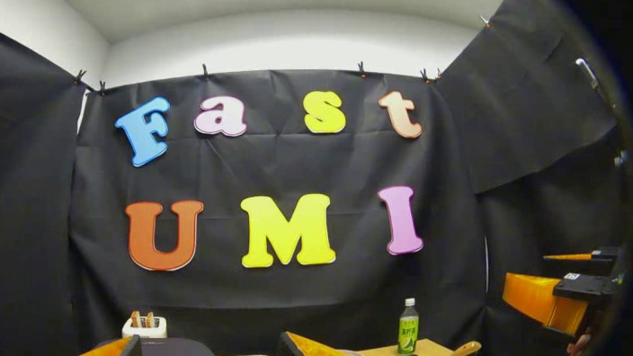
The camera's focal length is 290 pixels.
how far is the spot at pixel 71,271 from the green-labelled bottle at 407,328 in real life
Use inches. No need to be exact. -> 47
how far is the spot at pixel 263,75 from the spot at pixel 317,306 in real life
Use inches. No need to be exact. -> 45
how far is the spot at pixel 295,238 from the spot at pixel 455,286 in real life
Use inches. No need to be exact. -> 26
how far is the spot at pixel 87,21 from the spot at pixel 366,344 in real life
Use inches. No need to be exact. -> 124
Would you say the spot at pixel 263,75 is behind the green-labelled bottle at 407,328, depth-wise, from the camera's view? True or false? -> true
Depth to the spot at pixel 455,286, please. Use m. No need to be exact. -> 0.92
